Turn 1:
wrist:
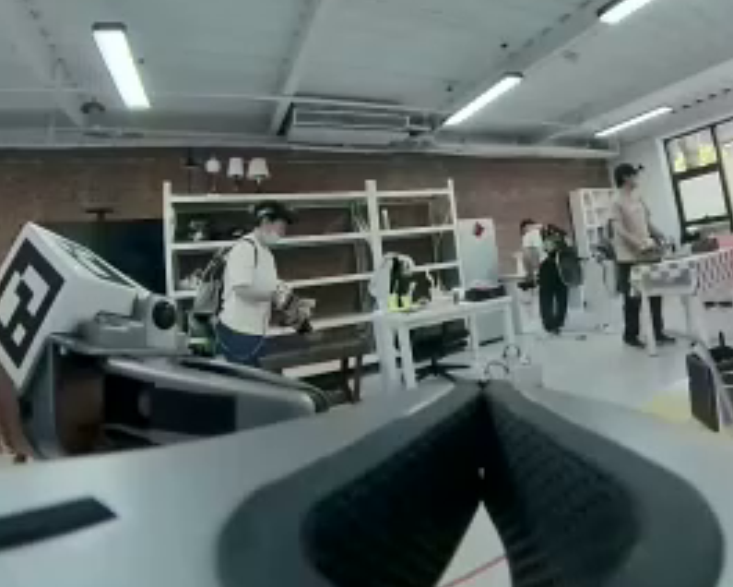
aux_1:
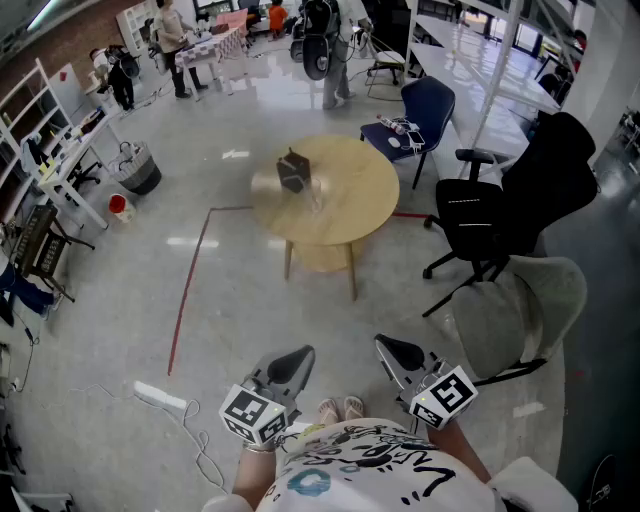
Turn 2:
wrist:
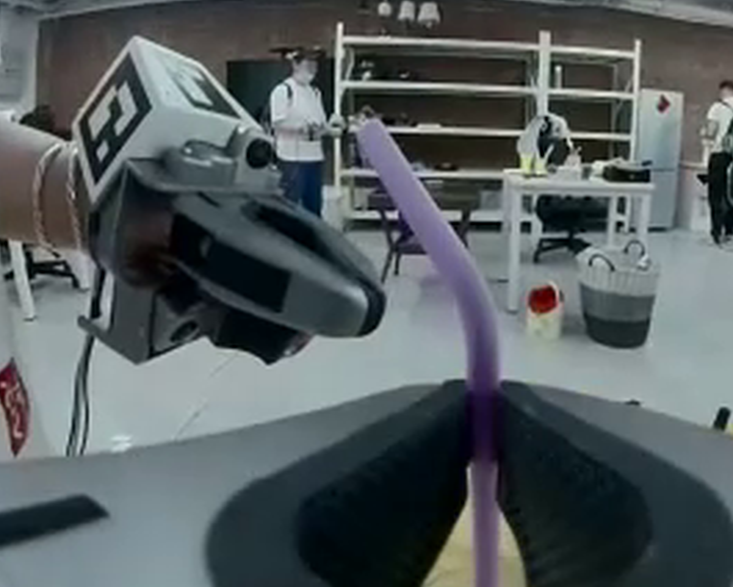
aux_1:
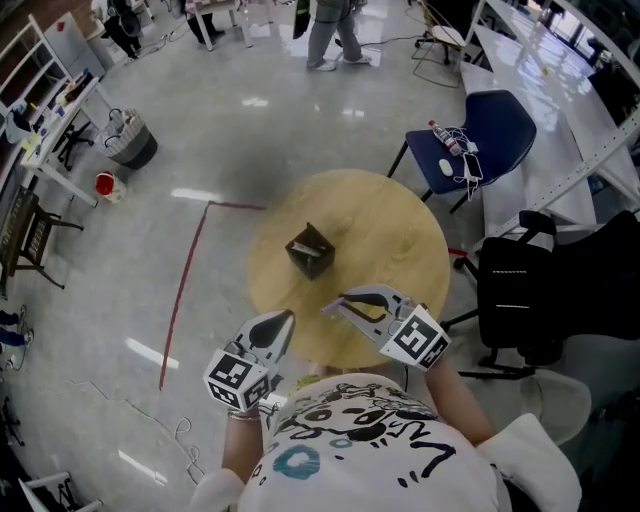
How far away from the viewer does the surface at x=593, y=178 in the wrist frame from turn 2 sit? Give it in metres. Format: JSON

{"value_m": 2.10}

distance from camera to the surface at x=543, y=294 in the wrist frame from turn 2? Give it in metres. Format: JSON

{"value_m": 2.11}

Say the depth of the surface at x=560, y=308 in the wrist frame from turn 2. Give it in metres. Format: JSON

{"value_m": 2.01}

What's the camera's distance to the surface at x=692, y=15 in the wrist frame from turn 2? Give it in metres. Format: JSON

{"value_m": 2.94}

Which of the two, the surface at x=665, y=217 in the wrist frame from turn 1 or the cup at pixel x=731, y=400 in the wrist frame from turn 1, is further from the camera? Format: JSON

{"value": "surface at x=665, y=217 in the wrist frame from turn 1"}

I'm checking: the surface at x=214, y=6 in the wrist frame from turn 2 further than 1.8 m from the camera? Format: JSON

{"value": true}

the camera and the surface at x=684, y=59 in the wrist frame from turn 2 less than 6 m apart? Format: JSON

{"value": true}

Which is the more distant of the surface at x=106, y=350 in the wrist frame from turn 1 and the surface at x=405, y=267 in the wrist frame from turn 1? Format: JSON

{"value": "surface at x=405, y=267 in the wrist frame from turn 1"}

